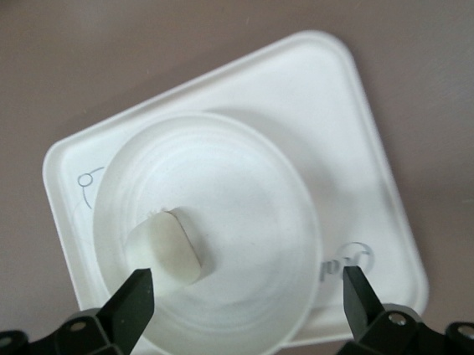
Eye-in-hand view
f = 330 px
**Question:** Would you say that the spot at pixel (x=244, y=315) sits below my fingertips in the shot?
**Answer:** yes

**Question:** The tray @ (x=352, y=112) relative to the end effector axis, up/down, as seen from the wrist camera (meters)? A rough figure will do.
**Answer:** up 0.08 m

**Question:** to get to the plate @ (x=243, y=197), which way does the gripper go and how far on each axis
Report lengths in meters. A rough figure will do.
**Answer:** left 0.01 m, then up 0.02 m, then forward 0.10 m

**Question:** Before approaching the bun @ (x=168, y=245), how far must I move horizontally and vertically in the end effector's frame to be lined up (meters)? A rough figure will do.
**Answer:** left 0.07 m, then down 0.02 m

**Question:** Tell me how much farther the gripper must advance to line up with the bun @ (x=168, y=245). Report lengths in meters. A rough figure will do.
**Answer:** 0.09 m

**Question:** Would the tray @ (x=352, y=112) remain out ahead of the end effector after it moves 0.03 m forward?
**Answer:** yes

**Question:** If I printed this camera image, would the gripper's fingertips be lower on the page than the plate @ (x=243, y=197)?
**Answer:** yes

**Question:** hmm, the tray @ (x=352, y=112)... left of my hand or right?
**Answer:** right

